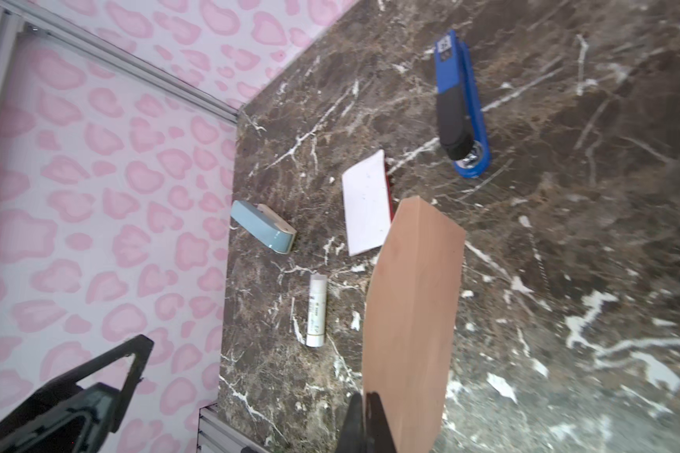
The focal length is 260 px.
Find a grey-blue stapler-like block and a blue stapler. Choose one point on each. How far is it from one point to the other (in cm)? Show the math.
Grey-blue stapler-like block: pixel (257, 219), depth ~ 46.3 cm
Blue stapler: pixel (463, 139), depth ~ 23.7 cm
Difference across the image ~ 28.3 cm
Depth difference = 46.3 - 23.7 = 22.6 cm
Total distance = sqrt(difference across the image**2 + depth difference**2) = sqrt(28.3**2 + 22.6**2) = 36.2 cm
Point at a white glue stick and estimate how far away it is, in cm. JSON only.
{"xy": [317, 290], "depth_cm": 38.9}
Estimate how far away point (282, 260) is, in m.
0.493
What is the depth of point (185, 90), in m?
0.668
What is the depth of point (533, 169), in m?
0.249
